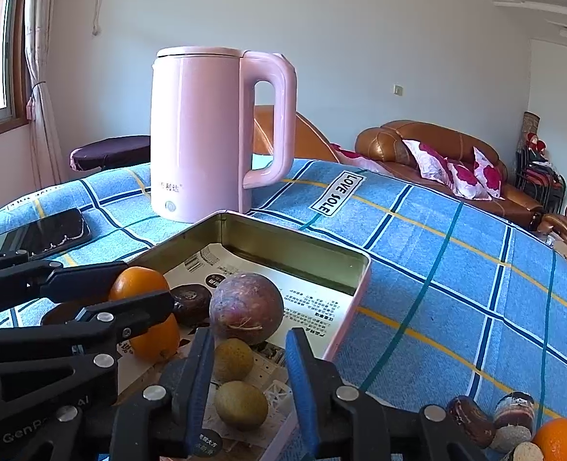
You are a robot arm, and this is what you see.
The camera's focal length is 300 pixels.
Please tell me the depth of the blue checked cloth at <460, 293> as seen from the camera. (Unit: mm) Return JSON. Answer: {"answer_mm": 256}
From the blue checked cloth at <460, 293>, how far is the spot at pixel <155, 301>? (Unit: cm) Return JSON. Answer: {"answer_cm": 27.5}
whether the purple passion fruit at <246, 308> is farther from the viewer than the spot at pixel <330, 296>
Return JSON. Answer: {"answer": false}
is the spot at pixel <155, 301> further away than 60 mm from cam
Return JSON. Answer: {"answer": true}
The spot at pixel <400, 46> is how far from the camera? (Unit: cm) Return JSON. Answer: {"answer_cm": 218.0}
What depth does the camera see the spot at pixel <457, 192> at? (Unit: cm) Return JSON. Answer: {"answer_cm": 201.3}
